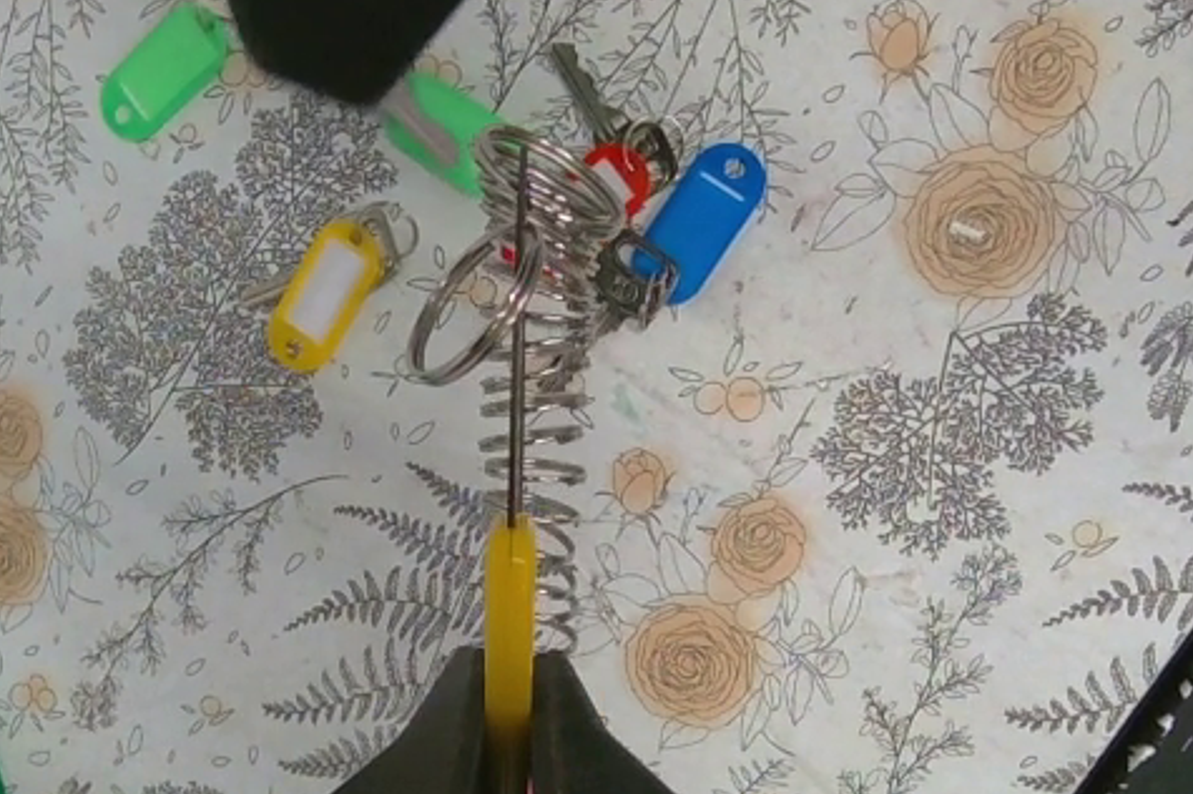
<question>Need to know how long the yellow-tagged key at <342, 267> is before moving on. Use mm.</question>
<answer>49 mm.</answer>
<question>is the yellow-tagged key at <342, 267> over 9 mm wide
(yes/no)</question>
<answer>Yes.</answer>
<question>From the camera, how far is the green tag at <177, 61>? Use mm.</question>
<answer>294 mm.</answer>
